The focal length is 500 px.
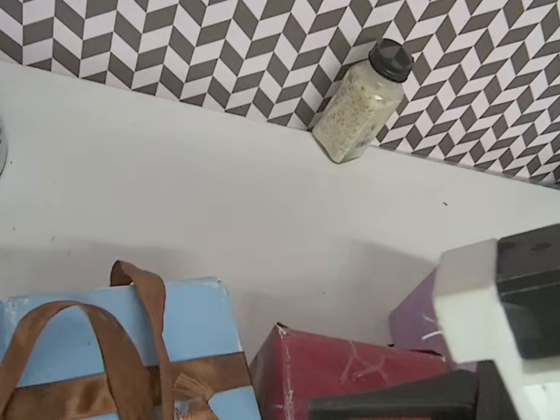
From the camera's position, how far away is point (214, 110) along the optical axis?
0.549 meters

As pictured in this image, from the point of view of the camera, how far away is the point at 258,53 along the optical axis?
1.751 feet

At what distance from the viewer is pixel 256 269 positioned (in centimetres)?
45.5

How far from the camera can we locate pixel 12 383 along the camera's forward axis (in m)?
0.233

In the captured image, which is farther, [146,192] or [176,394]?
[146,192]

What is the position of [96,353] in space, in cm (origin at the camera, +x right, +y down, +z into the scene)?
(-10.2, 7.6, 26.3)

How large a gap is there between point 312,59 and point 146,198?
0.769 feet

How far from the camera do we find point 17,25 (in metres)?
0.451

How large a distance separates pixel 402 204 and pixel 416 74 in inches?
5.38

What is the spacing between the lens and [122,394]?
0.832ft

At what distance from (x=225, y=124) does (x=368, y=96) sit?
147 millimetres

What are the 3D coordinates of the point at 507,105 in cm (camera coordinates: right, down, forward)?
(26.9, -11.6, 66.7)

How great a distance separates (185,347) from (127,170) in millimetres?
210

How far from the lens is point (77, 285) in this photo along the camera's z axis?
0.365 meters

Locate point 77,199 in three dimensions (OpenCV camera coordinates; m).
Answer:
(-0.173, -0.008, 0.408)

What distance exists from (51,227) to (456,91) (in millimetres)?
479

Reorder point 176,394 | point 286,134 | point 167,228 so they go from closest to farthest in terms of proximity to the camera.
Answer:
point 176,394
point 167,228
point 286,134

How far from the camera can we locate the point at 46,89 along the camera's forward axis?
459 millimetres

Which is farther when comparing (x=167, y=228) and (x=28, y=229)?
(x=167, y=228)

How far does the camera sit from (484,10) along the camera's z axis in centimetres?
55.6

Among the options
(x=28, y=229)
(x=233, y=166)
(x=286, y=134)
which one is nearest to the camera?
(x=28, y=229)

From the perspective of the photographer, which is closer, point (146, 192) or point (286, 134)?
point (146, 192)

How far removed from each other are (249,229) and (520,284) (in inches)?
13.17
